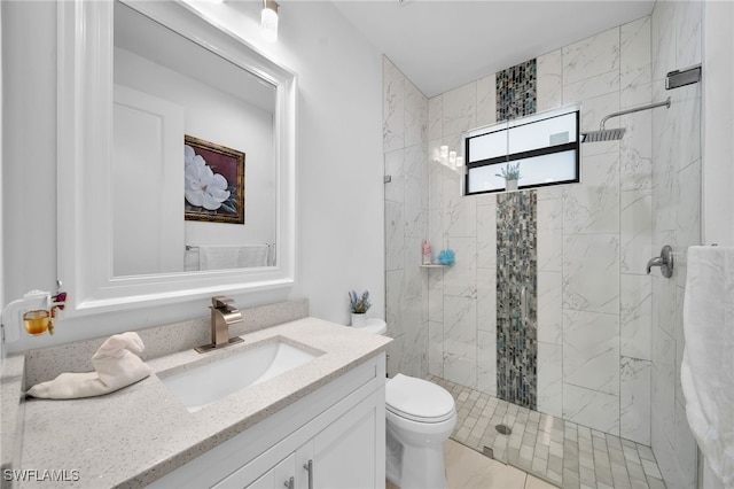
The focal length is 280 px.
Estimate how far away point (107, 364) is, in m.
0.714
